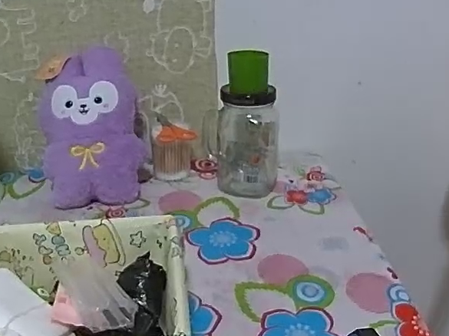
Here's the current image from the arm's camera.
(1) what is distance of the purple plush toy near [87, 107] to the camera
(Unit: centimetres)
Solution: About 60.5 cm.
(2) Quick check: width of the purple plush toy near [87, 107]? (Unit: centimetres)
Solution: About 12.4 cm.
